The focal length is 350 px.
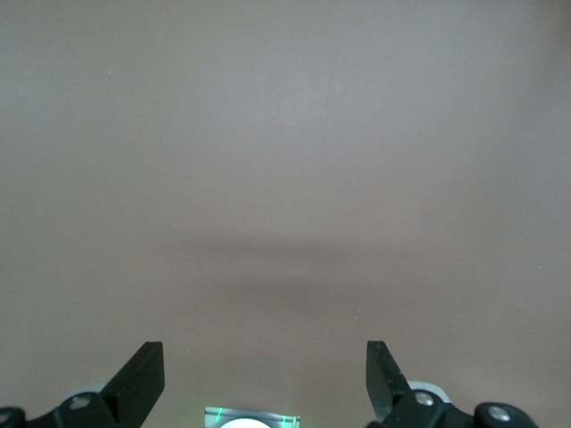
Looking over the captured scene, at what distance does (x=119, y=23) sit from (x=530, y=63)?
2.268 ft

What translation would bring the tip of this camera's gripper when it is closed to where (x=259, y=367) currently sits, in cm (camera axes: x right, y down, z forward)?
(-4.7, 23.4, 51.6)

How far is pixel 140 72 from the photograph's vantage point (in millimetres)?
591

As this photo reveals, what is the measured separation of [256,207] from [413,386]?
46.7cm

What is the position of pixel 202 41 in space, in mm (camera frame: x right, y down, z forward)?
(-144, -298, 579)

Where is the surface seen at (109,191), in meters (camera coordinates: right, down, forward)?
(-0.327, -0.049, 0.629)

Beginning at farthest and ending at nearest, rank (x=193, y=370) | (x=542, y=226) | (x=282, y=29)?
(x=193, y=370)
(x=542, y=226)
(x=282, y=29)

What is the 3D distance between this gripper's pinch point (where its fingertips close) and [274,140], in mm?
482

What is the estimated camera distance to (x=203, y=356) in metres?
0.680

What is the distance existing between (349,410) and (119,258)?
0.542 meters

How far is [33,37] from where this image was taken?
0.586 metres

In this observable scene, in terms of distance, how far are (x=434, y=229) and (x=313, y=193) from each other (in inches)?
8.96

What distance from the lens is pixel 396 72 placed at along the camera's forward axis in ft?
1.897

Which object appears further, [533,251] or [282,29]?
[533,251]

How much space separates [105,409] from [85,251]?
2.096 ft

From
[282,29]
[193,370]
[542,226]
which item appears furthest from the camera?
[193,370]

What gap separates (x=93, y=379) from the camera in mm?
697

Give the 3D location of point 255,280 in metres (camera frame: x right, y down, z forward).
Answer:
(-0.061, 0.117, 0.649)

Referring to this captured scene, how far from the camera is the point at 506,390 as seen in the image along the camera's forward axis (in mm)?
674

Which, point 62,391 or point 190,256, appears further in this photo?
point 62,391

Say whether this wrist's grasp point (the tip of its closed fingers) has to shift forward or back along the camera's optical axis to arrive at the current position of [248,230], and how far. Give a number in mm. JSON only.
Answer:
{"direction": "forward", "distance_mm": 469}

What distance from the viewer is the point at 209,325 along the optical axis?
668 millimetres

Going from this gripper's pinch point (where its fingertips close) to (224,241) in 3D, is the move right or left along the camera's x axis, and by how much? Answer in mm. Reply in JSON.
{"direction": "left", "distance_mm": 107}

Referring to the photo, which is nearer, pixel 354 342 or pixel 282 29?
pixel 282 29

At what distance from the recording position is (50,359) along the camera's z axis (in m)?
0.692

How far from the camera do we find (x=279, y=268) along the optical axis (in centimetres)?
64.4

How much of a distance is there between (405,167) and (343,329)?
323mm
